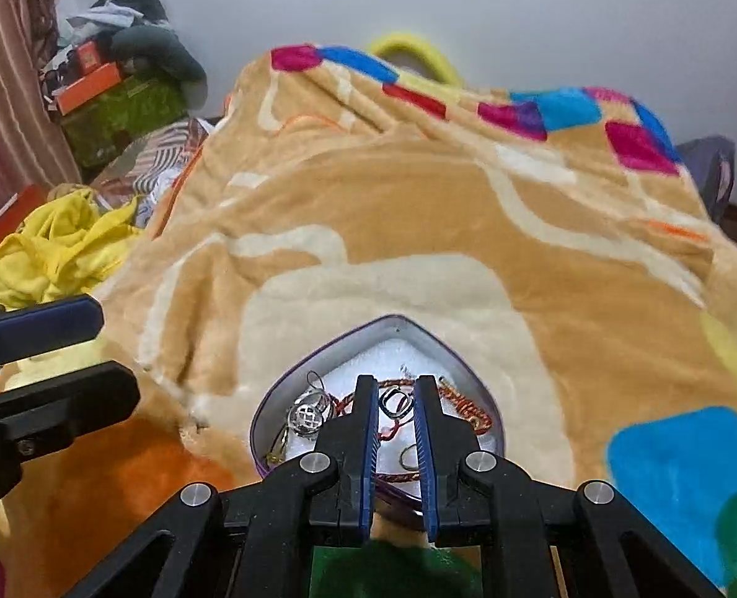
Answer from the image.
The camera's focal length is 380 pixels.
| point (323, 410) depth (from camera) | 6 inches |
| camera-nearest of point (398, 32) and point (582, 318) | point (582, 318) |
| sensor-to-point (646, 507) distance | 5 inches |
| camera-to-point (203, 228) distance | 12 inches |
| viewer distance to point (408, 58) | 44 inches |
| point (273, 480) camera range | 3 inches |
